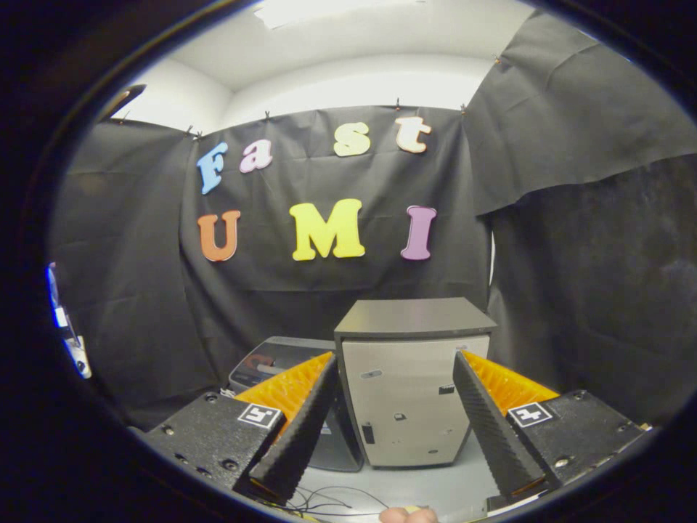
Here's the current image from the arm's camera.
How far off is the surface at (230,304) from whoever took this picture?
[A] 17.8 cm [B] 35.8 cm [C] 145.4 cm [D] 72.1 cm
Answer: [D] 72.1 cm
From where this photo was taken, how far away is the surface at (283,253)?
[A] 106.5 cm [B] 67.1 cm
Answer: [B] 67.1 cm
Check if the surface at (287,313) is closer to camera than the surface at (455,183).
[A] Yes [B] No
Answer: [B] No
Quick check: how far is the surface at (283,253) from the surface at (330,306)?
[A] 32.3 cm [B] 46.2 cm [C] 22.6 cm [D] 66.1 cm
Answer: [C] 22.6 cm
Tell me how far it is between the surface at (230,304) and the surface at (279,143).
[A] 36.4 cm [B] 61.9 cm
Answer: [B] 61.9 cm
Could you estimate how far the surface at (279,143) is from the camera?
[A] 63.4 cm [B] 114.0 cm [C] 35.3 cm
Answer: [A] 63.4 cm
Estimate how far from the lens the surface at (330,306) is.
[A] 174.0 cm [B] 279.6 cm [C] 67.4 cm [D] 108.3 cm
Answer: [C] 67.4 cm
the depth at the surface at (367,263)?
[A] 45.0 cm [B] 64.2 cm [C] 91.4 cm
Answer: [B] 64.2 cm
